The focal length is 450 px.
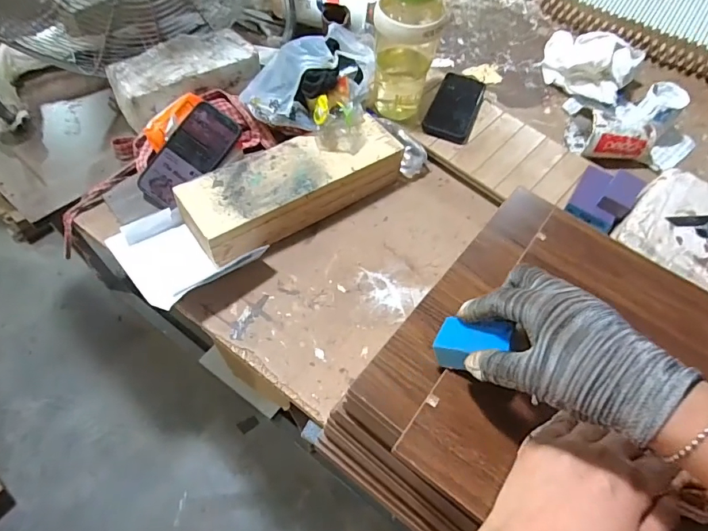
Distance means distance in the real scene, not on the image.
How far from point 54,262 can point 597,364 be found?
1.820 meters

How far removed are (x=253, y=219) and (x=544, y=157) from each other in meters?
0.523

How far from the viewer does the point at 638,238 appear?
625 millimetres

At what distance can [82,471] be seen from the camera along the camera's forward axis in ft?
4.202

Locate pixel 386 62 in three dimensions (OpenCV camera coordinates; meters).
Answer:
(0.053, -0.337, 0.749)

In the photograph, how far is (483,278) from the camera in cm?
44.5

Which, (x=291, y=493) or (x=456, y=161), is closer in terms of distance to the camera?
(x=456, y=161)

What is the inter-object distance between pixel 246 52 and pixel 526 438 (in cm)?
71.6

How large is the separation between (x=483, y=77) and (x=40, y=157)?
843 mm

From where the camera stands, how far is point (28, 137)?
0.756 metres

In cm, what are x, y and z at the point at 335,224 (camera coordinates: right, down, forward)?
(-2.9, -6.5, 71.9)

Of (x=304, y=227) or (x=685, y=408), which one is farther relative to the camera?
(x=304, y=227)

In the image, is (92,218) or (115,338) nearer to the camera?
(92,218)

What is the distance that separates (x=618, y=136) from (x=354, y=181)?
47.6 cm

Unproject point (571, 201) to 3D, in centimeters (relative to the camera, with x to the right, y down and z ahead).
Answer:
(34.9, -10.2, 72.1)

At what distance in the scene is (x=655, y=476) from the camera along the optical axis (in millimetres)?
289

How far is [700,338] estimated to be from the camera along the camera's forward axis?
0.422 meters

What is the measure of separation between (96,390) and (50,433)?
0.160 meters

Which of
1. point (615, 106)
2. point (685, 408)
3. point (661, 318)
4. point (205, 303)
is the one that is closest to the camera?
point (685, 408)

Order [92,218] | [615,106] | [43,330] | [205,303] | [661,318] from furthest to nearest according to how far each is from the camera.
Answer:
1. [43,330]
2. [615,106]
3. [92,218]
4. [205,303]
5. [661,318]

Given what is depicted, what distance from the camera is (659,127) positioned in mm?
823

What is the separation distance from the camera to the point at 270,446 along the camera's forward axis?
1.321 meters

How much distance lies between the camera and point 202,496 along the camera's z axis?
127.0cm
